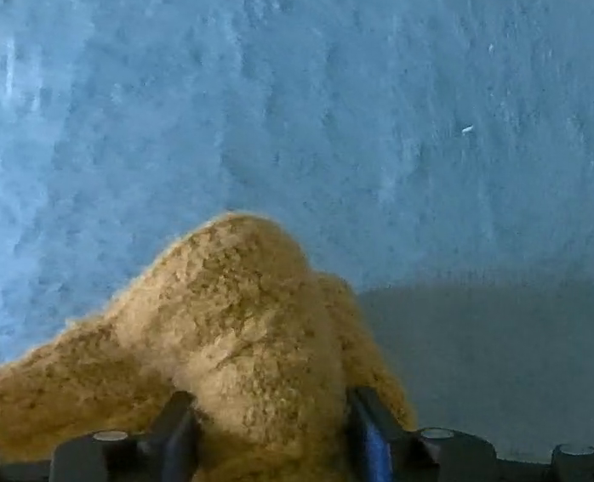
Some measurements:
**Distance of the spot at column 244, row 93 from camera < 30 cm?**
yes

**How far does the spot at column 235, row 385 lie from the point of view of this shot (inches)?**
approx. 4.9 in

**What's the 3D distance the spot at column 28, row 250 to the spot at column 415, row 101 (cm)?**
approx. 15.2 cm

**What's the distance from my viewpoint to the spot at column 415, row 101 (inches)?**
approx. 8.1 in

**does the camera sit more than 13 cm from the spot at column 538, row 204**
yes

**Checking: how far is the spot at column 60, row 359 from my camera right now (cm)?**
approx. 14.3 cm

